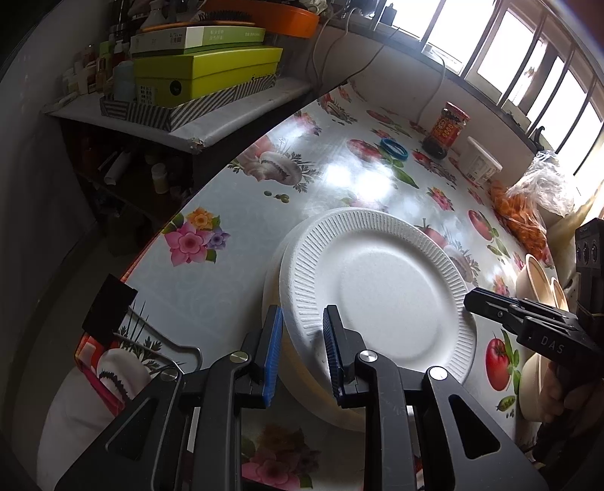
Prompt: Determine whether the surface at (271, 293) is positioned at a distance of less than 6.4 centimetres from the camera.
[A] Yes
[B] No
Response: [B]

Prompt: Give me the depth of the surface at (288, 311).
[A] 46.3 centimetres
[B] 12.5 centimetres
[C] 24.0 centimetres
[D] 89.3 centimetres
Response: [B]

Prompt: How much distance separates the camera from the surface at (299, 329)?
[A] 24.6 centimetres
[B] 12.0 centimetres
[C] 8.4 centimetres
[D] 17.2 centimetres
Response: [B]

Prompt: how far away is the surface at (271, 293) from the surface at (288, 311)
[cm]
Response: 2.3 centimetres.

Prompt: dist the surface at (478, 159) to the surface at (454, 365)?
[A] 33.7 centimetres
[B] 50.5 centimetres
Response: [B]

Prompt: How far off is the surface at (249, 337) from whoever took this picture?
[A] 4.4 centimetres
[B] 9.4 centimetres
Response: [B]

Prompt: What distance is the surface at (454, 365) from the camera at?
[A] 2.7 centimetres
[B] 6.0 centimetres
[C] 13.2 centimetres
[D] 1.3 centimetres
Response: [C]

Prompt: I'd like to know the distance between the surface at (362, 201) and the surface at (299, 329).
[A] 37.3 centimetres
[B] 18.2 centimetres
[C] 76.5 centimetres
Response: [B]

